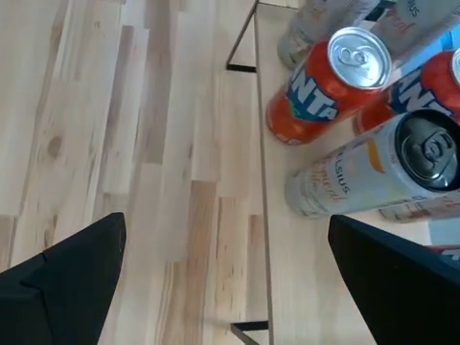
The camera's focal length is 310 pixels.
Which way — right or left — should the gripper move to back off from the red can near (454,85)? left
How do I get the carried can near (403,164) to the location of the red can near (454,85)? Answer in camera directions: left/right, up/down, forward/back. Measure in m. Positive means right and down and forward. [0.086, -0.066, 0.068]
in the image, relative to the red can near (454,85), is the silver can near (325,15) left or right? left
